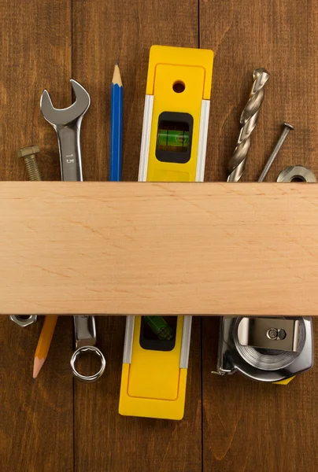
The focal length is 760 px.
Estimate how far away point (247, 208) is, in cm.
30.8
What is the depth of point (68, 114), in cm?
47.6
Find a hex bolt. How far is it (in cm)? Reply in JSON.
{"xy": [31, 161], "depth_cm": 47.2}
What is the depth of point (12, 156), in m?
0.486
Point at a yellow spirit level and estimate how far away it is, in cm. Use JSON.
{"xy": [166, 165], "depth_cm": 45.8}
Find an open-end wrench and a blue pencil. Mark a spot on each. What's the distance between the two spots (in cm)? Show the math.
Open-end wrench: at (74, 173), depth: about 47.0 cm
Blue pencil: at (116, 126), depth: about 47.7 cm
Difference across the image: about 4.0 cm
Depth difference = 47.7 - 47.0 = 0.7 cm
Straight-line distance = sqrt(difference across the image^2 + depth difference^2) = sqrt(4.0^2 + 0.7^2) = 4.1 cm
